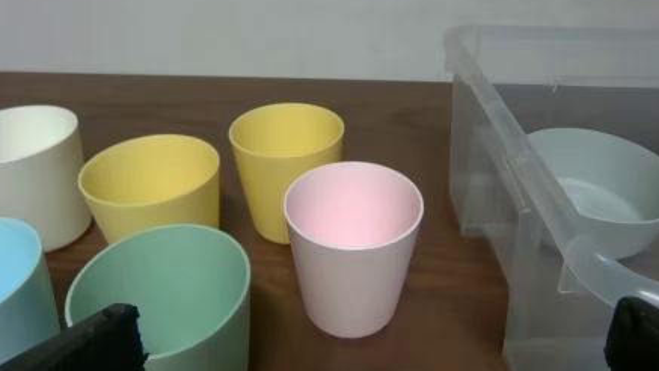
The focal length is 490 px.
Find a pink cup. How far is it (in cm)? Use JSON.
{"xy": [353, 199], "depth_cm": 30.4}
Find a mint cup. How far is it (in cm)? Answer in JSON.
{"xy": [175, 272], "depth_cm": 25.3}
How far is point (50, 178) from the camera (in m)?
0.314
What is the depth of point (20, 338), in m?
0.215
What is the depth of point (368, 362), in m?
0.275
